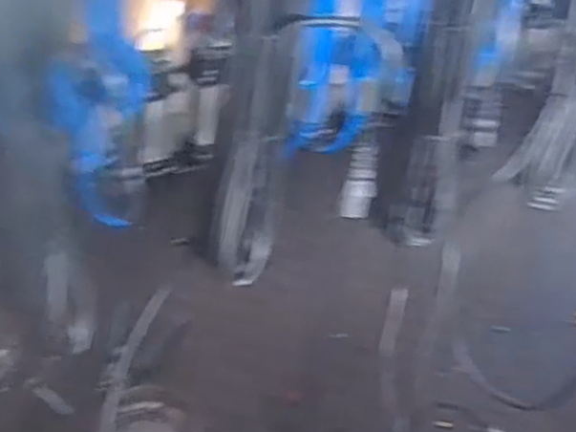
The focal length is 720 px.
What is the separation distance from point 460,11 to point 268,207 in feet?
0.780

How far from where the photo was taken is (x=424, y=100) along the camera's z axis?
27.14 inches

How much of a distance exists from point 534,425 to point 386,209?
13.09 inches

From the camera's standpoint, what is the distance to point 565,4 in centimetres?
75.5

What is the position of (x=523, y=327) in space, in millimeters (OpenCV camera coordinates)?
(429, 207, 1337)

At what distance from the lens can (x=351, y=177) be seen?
62.6cm

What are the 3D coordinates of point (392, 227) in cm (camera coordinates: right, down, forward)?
(11.0, 1.5, 78.2)

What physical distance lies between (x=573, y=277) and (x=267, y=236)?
0.782m

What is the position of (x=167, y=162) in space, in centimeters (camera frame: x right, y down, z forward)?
(-22.7, -9.8, 134.4)

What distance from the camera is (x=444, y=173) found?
2.420ft

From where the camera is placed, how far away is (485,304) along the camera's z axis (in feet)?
4.600

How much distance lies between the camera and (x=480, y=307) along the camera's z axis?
1.409 m

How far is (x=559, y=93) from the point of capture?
79.6 cm

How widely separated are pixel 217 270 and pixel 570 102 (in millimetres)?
429

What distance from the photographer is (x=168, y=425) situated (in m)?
0.959

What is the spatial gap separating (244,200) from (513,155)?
0.341m

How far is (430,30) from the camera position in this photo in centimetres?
65.0

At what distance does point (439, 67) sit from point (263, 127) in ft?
0.591
